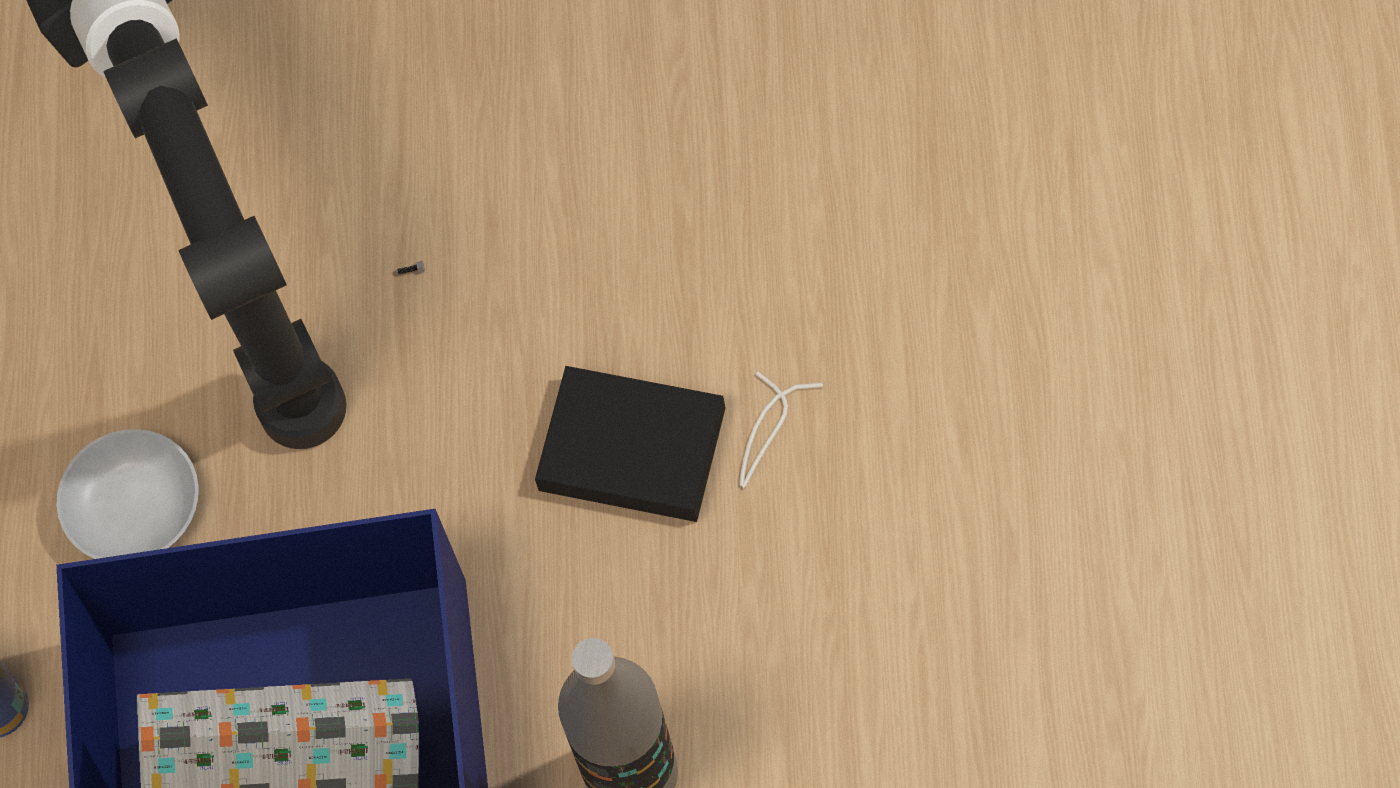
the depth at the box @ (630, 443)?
Approx. 2.75 m

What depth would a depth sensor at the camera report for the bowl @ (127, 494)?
Approx. 2.80 m

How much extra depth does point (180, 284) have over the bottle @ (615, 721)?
Approx. 0.40 m

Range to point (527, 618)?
Approx. 2.73 m

